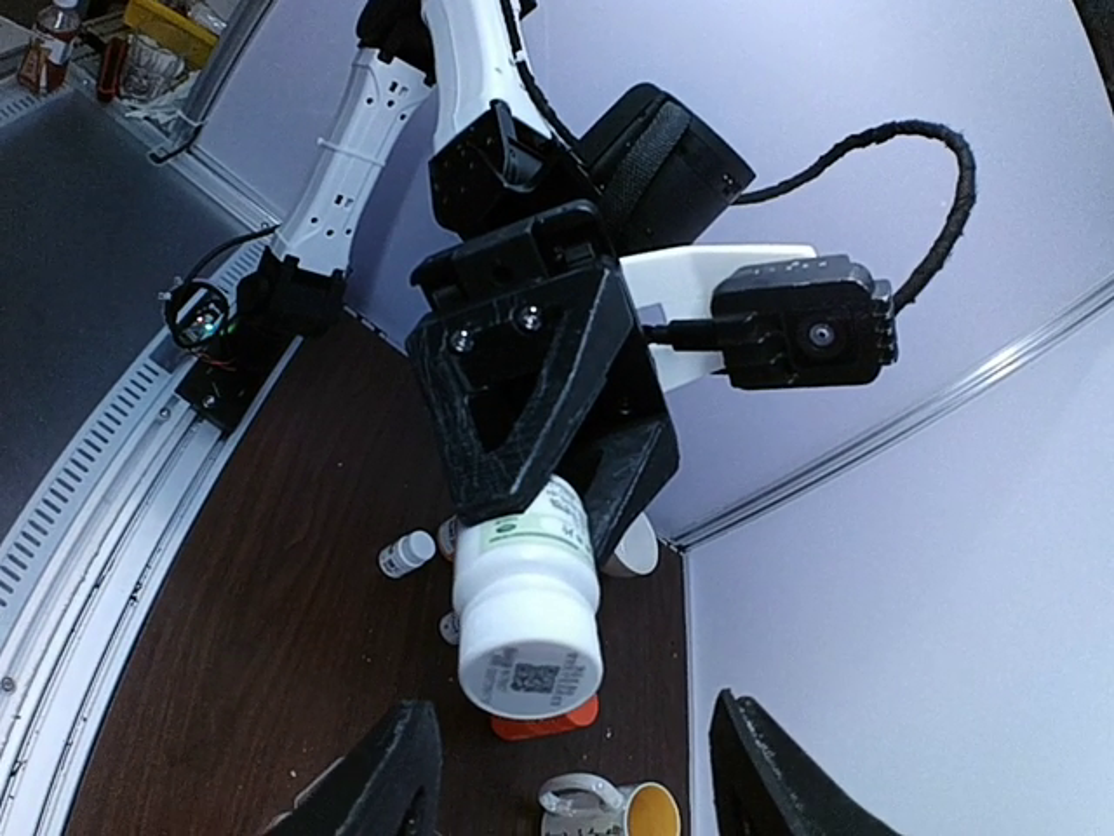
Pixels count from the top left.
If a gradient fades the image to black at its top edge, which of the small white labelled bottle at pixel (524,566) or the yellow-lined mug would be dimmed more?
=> The small white labelled bottle
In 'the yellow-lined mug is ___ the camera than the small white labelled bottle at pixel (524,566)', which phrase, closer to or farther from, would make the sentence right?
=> Farther from
